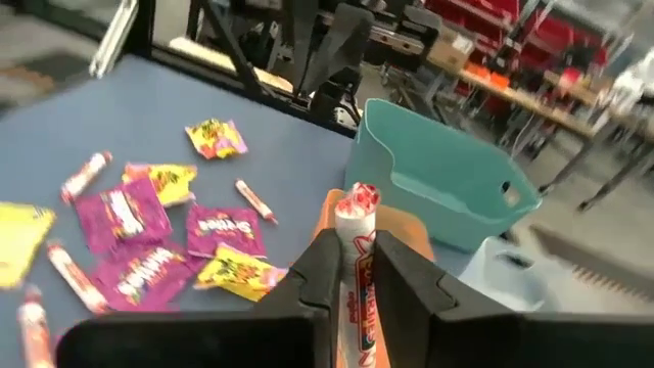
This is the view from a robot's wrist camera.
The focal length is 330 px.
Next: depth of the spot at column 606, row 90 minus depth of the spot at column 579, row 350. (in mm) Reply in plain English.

Just about 3022 millimeters.

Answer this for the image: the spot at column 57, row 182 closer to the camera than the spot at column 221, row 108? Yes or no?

Yes.

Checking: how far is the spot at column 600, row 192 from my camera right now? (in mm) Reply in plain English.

Approximately 3500 millimeters.

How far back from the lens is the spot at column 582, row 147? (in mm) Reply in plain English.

About 3174 millimeters from the camera.

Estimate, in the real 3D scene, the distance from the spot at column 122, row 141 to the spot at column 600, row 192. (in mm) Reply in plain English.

Just about 4412 millimeters.

